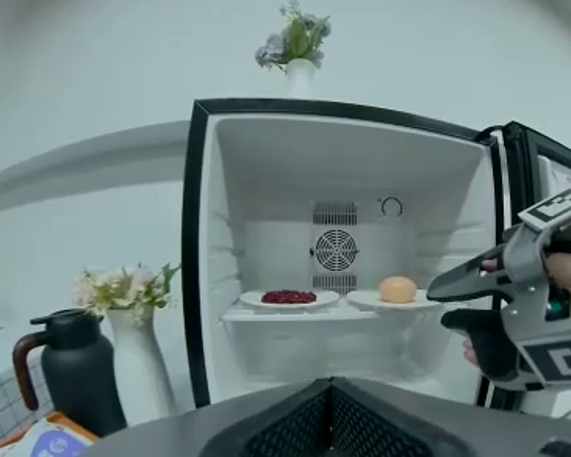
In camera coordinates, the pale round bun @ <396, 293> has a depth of 306 mm.
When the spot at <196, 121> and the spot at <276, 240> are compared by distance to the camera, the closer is the spot at <196, 121>.
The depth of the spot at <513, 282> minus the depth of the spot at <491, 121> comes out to -568 mm.
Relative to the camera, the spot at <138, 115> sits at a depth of 773 mm.
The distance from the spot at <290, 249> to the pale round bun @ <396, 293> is 221 mm.
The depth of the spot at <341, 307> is 310 mm.
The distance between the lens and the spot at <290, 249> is 460 mm.
